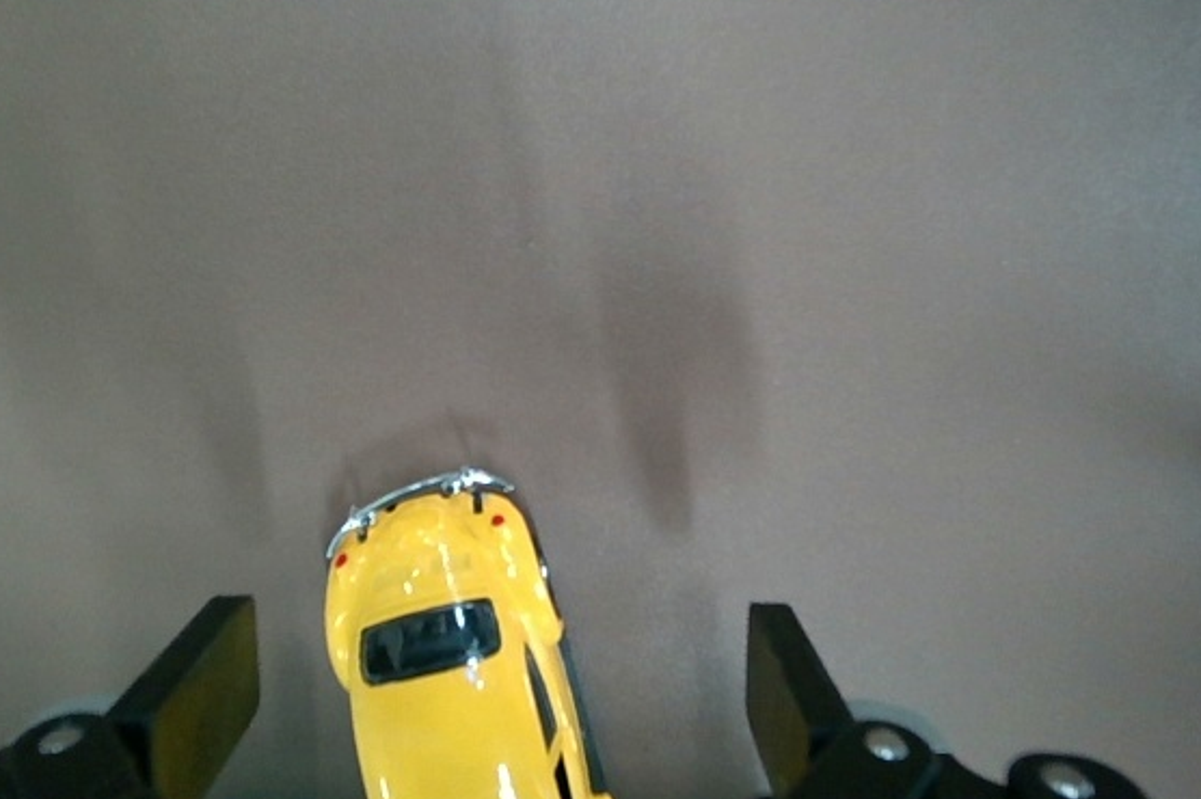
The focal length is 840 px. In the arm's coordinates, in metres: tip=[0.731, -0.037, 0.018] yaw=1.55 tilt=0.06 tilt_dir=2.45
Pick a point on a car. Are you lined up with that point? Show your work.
Car: at (448, 657)
Going straight down, the gripper lands at: (509, 620)
Gap right in the image ≈ -0.011 m
Gap up in the image ≈ 0.000 m
Image right, in the arm's axes = (cos(yaw), sin(yaw)) = (cos(1.55), sin(1.55)) = (0.021, 1.000)
Image up, in the arm's axes = (-sin(yaw), cos(yaw)) = (-1.000, 0.021)
Move = gap right × image right + gap up × image up = -0.011 × (0.021, 1.000) + 0.000 × (-1.000, 0.021) = (0.000, -0.011) m
Goal = tip + move = (0.731, -0.037) + (0.000, -0.011) = (0.731, -0.048) m
Distance to move = √(0.000² + (-0.011)²) = 0.011 m
Lined up (within 0.02 m)? 0.011 < 0.02, so yes
